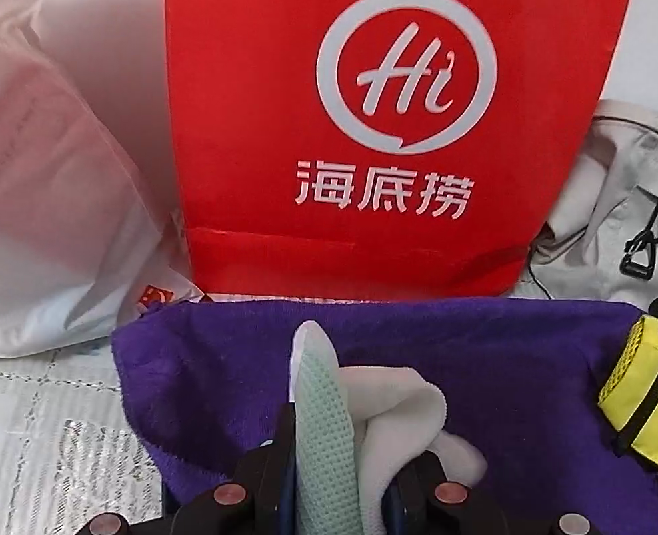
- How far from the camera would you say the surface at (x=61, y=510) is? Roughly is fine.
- 146 mm
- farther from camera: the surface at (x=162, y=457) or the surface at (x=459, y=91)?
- the surface at (x=459, y=91)
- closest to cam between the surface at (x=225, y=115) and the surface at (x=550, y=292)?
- the surface at (x=225, y=115)
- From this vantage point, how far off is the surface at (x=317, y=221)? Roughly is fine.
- 230 mm
